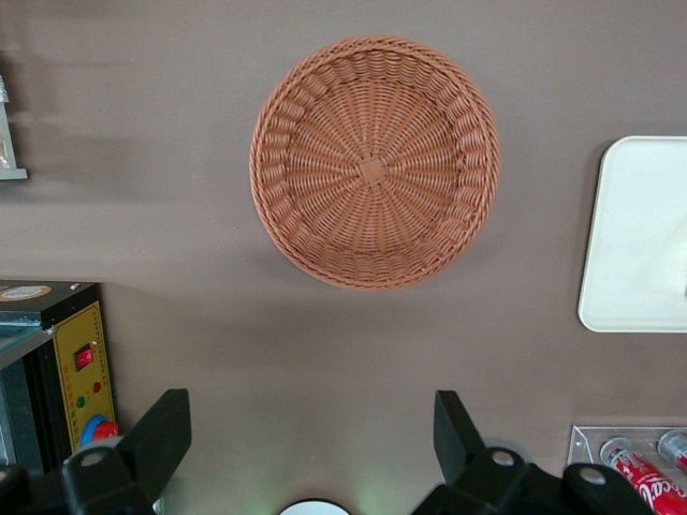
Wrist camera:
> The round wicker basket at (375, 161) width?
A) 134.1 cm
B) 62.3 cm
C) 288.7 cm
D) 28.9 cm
D
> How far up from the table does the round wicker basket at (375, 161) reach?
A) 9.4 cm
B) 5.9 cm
B
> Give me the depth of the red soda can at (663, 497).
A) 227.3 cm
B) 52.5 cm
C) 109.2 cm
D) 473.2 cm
B
